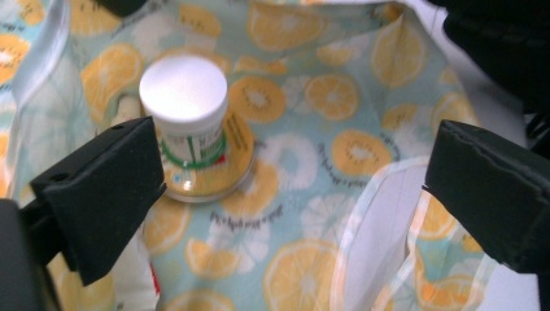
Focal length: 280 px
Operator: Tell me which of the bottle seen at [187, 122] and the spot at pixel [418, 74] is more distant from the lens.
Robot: The spot at pixel [418, 74]
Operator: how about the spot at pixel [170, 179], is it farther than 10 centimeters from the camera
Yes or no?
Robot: Yes
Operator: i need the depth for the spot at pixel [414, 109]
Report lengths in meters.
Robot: 0.22 meters
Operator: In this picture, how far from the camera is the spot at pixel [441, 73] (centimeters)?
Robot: 20 centimeters
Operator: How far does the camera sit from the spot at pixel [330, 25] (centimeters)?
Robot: 19 centimeters
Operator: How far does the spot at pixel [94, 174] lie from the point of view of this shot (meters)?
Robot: 0.06 meters
